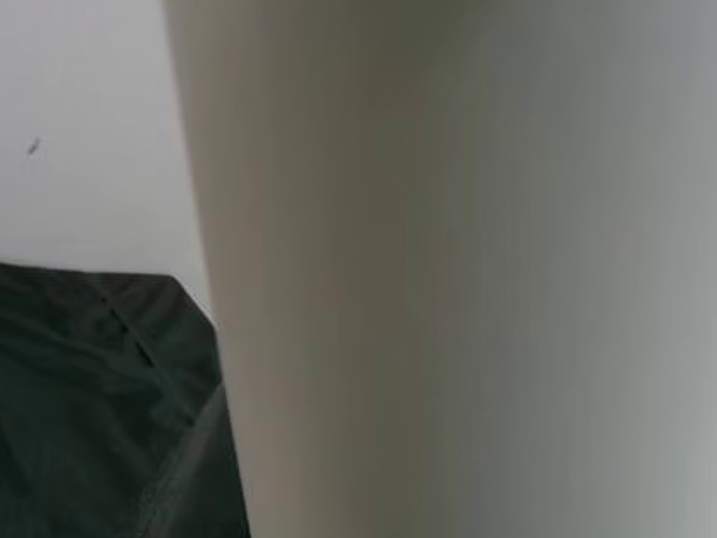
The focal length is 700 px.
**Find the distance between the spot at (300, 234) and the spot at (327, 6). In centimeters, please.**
About 1.5 centimeters.

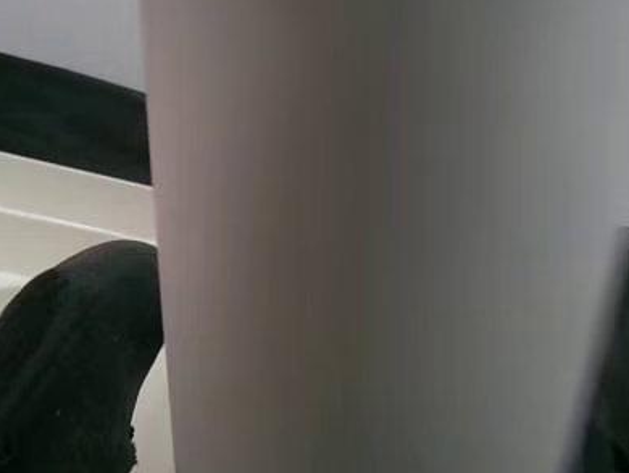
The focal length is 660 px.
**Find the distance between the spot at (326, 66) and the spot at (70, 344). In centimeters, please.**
About 3.9 centimeters.

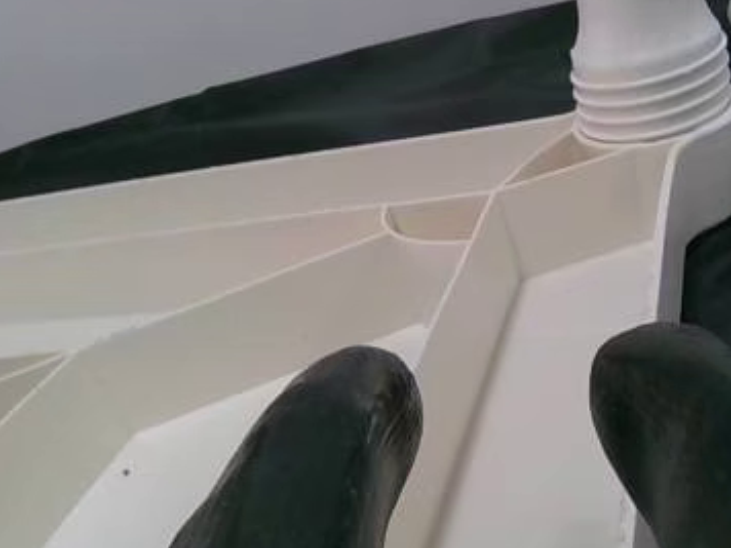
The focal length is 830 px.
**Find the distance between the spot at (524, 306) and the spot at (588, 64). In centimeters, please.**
About 7.3 centimeters.

